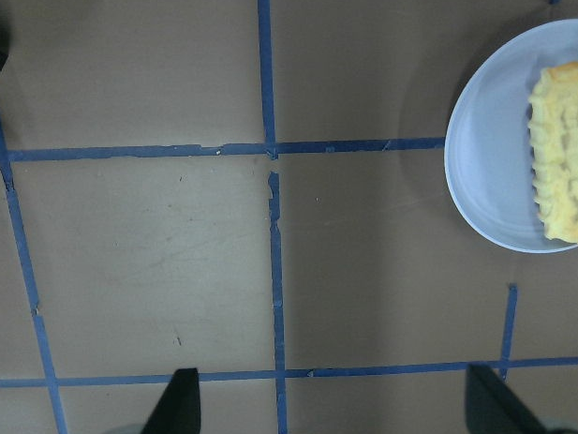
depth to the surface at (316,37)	36.8 cm
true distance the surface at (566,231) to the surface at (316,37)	28.5 cm
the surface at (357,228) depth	41.8 cm
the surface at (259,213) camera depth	41.2 cm
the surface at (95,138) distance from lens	38.9 cm
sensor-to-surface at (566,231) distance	39.4 cm
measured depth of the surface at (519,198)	41.1 cm
